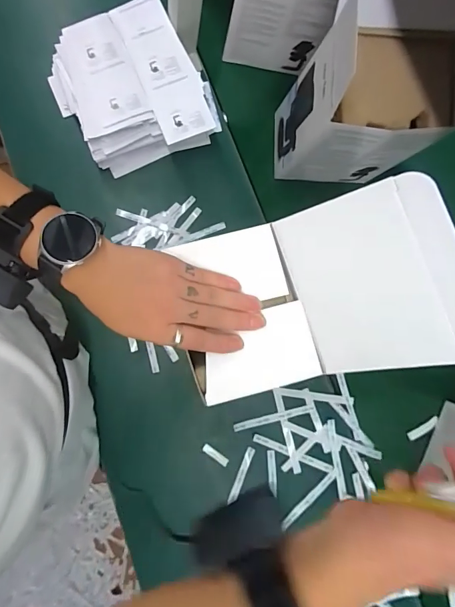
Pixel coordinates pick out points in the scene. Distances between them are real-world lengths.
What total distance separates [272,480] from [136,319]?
0.384m

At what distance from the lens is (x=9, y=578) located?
125.7cm

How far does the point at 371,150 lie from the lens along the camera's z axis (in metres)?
0.472

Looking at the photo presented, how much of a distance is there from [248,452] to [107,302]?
0.372 metres

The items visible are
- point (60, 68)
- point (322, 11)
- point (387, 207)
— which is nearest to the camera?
point (387, 207)

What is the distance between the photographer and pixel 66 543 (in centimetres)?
130.9

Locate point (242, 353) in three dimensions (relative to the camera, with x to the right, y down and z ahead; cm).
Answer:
(0.7, 3.8, 39.0)

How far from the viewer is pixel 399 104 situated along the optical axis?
1.393 ft

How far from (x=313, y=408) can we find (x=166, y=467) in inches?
8.84

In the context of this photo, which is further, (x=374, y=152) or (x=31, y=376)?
(x=374, y=152)

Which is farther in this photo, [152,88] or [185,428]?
[185,428]

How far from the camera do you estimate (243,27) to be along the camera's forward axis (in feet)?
1.669

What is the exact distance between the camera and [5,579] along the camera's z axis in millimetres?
1267

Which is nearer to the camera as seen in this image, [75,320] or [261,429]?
[75,320]

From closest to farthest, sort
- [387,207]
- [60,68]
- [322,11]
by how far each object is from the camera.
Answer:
[387,207] → [322,11] → [60,68]

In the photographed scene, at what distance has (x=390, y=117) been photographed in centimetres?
42.6

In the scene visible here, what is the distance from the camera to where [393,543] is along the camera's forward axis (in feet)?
0.991

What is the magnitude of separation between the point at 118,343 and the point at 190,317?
0.871ft

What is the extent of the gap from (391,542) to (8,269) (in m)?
0.343

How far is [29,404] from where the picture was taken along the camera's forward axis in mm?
344

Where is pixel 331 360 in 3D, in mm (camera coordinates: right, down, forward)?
(88, 43, 391)

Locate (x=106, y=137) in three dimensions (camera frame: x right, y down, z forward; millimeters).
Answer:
(-177, -240, 508)

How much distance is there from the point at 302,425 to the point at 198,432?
150 mm
